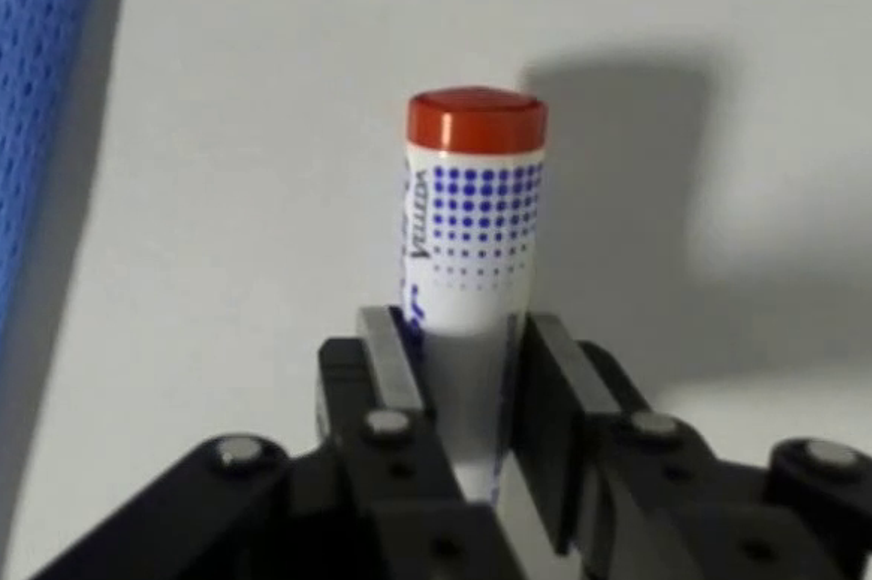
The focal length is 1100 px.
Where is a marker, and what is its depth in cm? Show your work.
Position in the image: (476, 126)
Endpoints: (401, 288), (529, 297)
Size in the image = √((529 − 401)² + (297 − 288)²) = 128 px
True size ≈ 1.9 cm
Distance from the camera = focal length × true size ÷ size in the image = 1100 × 1.9 ÷ 128 = 16.3 cm
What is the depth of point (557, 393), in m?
0.147
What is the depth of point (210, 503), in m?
0.115
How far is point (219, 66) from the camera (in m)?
0.183
